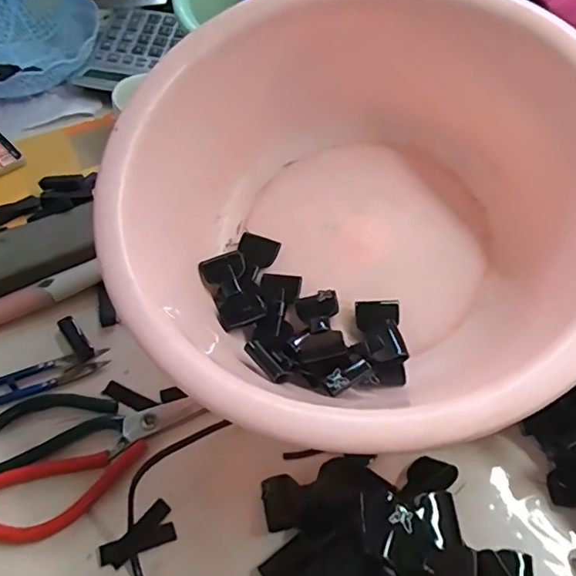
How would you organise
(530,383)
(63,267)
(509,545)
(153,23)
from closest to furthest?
(530,383)
(509,545)
(63,267)
(153,23)

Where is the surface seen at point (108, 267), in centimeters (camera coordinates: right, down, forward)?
(-11.3, -1.4, 32.6)

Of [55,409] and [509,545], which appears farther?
[55,409]

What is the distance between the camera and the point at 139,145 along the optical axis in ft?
1.230

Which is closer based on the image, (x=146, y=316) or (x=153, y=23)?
(x=146, y=316)

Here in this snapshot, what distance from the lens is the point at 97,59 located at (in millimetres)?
688

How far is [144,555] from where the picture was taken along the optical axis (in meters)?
0.350

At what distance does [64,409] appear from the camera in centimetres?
41.3

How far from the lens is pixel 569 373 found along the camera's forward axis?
26.7 cm

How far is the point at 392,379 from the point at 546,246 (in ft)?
0.508

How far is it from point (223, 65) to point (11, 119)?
0.381 meters

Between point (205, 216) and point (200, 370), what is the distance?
18.8 centimetres

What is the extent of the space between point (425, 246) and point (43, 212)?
1.202ft

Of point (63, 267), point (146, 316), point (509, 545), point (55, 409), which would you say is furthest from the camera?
point (63, 267)

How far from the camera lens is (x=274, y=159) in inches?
18.87

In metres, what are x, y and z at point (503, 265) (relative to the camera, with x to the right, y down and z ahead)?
(0.172, -0.019, 0.415)

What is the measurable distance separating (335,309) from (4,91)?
531 millimetres

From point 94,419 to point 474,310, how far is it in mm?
304

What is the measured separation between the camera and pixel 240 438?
40.3 cm

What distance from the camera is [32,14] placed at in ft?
2.437

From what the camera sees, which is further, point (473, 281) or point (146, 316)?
point (473, 281)

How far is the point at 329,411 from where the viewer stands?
0.283 metres

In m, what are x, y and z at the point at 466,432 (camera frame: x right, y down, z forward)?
(0.088, 0.071, 0.264)
